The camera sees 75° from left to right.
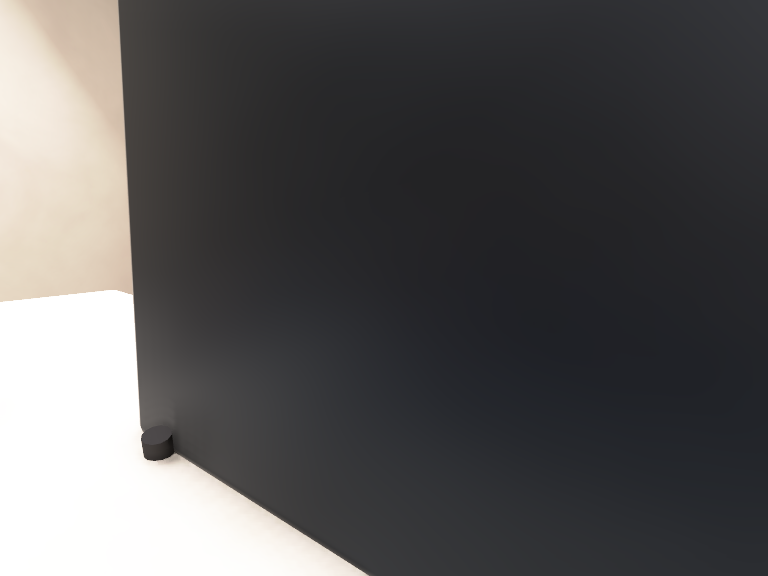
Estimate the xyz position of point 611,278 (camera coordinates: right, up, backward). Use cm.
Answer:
(8.6, 0.4, -18.9)

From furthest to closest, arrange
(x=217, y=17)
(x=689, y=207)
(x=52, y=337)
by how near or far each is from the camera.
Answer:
1. (x=52, y=337)
2. (x=217, y=17)
3. (x=689, y=207)

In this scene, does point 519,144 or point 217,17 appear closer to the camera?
point 519,144

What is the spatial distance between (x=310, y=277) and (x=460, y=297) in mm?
101

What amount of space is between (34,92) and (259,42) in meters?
1.94

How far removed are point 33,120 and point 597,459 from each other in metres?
2.15

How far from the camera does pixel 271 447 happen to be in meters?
0.34

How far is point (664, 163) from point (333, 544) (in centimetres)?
27.3

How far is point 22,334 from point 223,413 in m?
0.58

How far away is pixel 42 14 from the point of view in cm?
174.2

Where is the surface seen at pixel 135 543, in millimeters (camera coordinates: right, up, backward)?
(-156, -160, -312)

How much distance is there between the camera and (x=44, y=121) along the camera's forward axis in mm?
1788

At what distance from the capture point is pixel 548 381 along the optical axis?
20.9 centimetres

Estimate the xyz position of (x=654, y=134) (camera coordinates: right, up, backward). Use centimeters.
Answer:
(9.5, 5.4, -17.5)

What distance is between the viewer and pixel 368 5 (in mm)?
245

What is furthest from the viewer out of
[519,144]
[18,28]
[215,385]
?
[18,28]

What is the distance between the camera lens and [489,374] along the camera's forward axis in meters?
0.23

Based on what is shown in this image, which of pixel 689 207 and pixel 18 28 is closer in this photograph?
pixel 689 207

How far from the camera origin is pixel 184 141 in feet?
1.18

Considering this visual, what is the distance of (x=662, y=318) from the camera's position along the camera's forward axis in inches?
7.06

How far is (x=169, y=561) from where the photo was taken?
0.30 metres

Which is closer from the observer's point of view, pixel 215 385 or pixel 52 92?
pixel 215 385

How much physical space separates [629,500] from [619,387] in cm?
4.5
